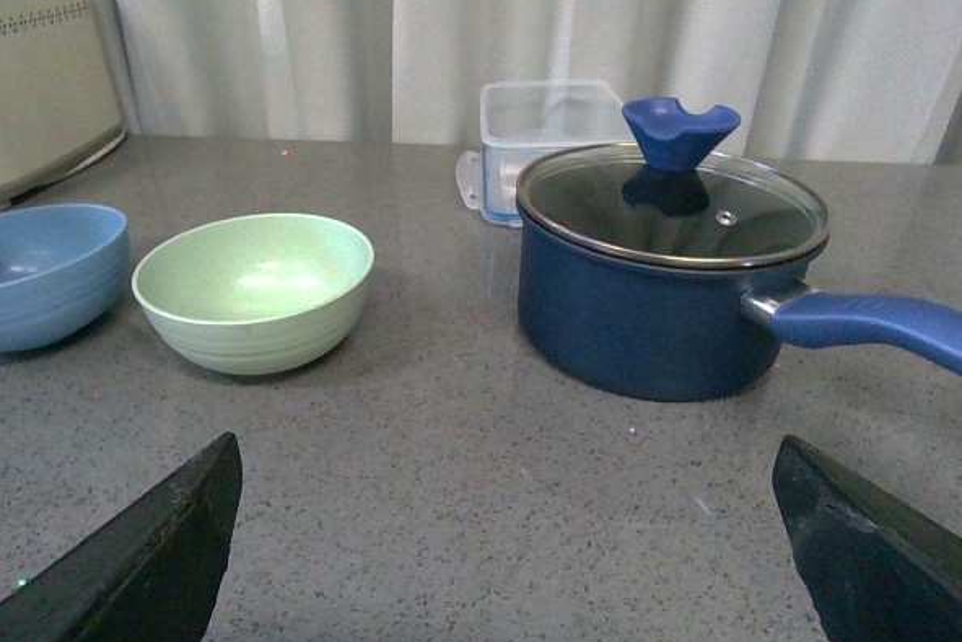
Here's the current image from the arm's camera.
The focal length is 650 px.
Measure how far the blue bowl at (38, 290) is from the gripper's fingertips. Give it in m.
0.331 metres
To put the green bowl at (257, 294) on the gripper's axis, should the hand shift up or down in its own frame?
down
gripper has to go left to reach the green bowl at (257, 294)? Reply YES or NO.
YES
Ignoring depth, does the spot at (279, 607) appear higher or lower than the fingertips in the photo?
lower
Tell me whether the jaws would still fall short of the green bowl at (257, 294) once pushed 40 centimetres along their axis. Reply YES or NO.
NO
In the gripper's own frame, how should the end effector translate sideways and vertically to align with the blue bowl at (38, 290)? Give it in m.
0.224 metres to the left / 0.095 metres down
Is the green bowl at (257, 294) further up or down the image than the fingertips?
up
